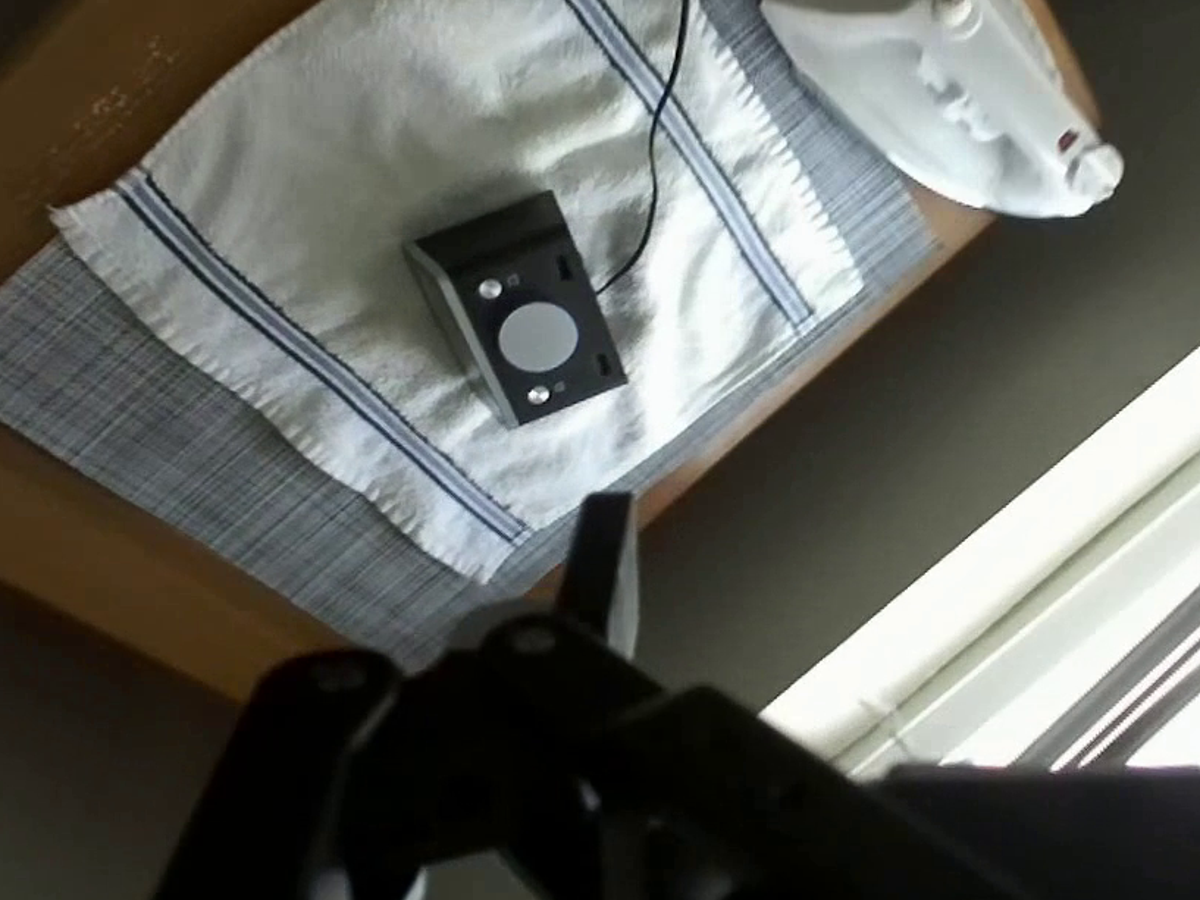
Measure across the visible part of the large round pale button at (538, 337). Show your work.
Actual size: about 3.9 cm
Opposite edges: (498, 337), (577, 337)
Size in the image = 577 - 498 = 79 px
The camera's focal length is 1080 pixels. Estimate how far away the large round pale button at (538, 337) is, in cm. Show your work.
Depth = focal length * actual size / size in the image = 1080 * 3.9 / 79 = 53.3 cm
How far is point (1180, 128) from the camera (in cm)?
72.8
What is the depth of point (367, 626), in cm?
67.2
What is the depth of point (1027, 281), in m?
0.717
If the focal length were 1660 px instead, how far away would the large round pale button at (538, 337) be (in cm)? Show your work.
Depth = focal length * actual size / size in the image = 1660 * 3.9 / 79 = 81.9 cm
